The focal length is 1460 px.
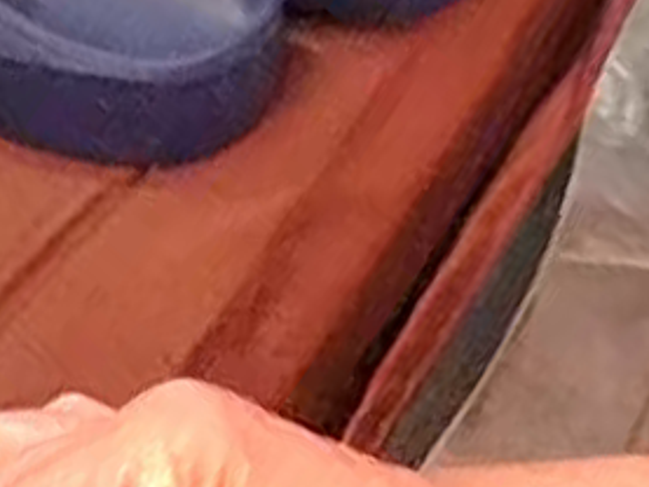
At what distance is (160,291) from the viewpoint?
16.72 inches

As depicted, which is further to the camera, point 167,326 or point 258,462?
point 167,326

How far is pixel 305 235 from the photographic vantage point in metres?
0.452

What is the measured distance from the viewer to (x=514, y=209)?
1.698 feet

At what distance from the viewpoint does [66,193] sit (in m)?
0.439

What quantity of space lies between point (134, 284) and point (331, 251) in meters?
0.067

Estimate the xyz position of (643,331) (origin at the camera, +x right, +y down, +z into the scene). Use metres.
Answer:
(0.259, 0.072, 1.215)

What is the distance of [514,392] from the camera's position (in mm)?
1153

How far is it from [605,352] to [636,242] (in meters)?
0.115

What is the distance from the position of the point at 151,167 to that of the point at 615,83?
97.1 cm

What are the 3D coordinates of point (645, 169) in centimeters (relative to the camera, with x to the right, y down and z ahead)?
(28.2, -6.5, 131.3)

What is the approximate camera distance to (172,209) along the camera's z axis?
0.439 meters

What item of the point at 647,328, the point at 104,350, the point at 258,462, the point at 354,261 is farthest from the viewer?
the point at 647,328

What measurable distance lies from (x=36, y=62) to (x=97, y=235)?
0.054 m

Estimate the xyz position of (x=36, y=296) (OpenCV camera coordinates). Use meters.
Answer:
(-0.084, 0.015, 0.419)

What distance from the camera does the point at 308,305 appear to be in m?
0.442

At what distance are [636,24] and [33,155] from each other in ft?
3.342

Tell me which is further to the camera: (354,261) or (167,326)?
(354,261)

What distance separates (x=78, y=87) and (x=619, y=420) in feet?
2.719

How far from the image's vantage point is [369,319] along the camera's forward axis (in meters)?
0.471

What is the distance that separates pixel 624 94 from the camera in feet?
4.429

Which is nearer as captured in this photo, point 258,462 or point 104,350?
point 258,462

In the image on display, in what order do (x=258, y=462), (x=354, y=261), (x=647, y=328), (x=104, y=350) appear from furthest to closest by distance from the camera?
1. (x=647, y=328)
2. (x=354, y=261)
3. (x=104, y=350)
4. (x=258, y=462)
